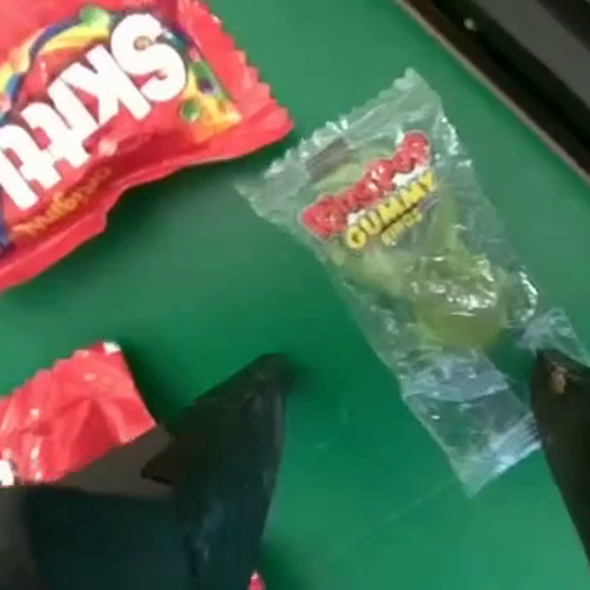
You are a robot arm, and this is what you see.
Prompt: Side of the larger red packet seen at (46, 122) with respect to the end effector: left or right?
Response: left

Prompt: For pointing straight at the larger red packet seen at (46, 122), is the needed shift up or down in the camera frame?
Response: up

